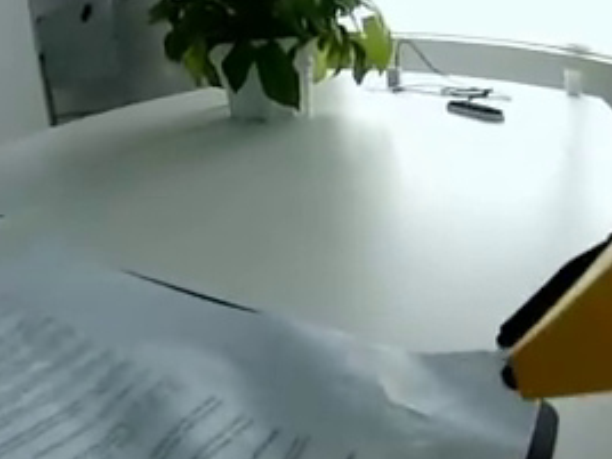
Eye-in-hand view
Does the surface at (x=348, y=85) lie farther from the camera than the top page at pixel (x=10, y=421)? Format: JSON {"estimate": true}
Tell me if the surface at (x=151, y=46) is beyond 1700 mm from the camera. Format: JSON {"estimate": true}
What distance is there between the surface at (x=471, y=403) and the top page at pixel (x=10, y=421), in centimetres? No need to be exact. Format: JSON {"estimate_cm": 16}
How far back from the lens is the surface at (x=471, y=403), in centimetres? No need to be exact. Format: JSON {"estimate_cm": 14}
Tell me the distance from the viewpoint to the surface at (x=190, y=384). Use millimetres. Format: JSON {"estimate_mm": 162}
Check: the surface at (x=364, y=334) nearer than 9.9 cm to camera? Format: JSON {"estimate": false}
